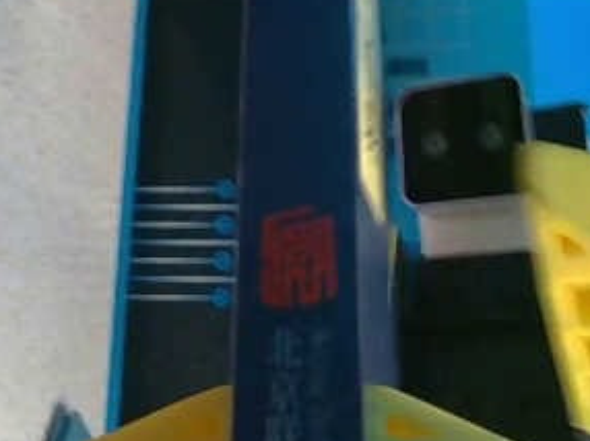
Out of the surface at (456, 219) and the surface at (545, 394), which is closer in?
the surface at (545, 394)
